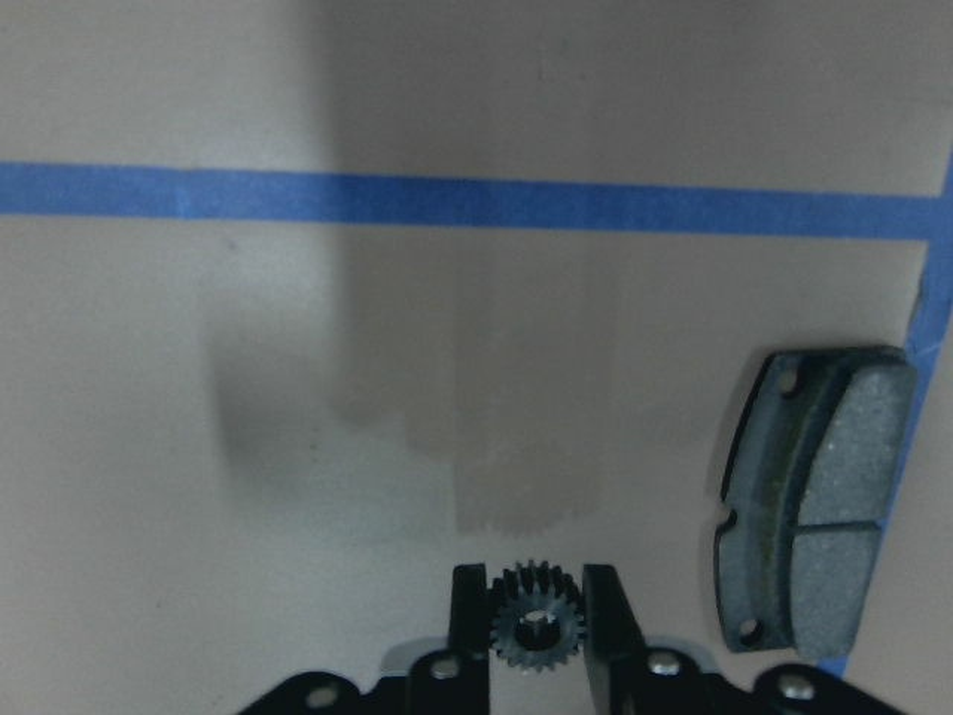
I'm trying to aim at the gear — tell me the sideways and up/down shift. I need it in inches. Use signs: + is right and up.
(0.0, -0.1)
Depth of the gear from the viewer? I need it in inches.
6.1
